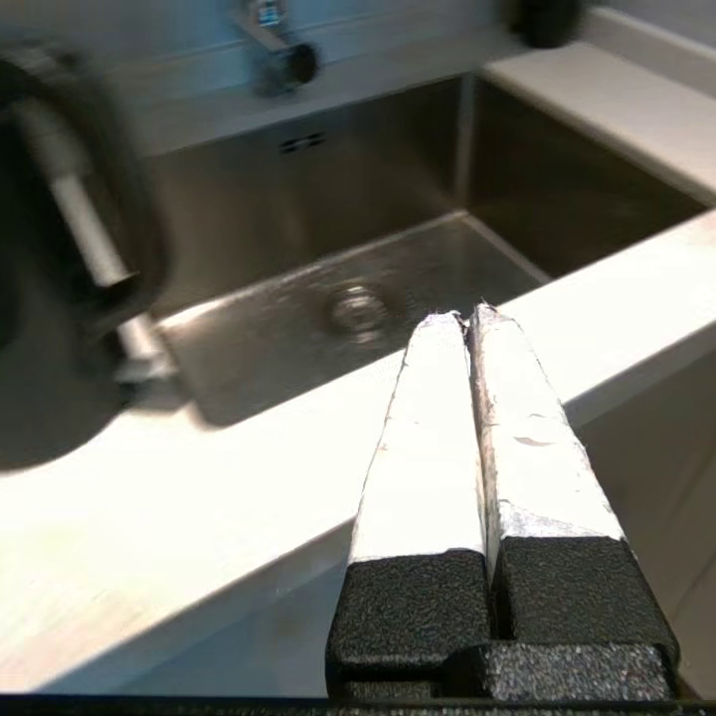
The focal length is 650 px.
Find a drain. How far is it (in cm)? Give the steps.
Pixel: (359, 314)
Edges: (331, 298), (385, 325)
Span in pixels = sqrt((385 - 331)**2 + (325 - 298)**2) = 60 px
True span ~ 7.9 cm
Depth = focal length * true span / span in pixels = 650 * 7.9 / 60 = 85.6 cm
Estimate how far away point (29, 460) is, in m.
0.371
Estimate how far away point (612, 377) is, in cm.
43.3
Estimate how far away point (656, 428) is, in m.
0.592
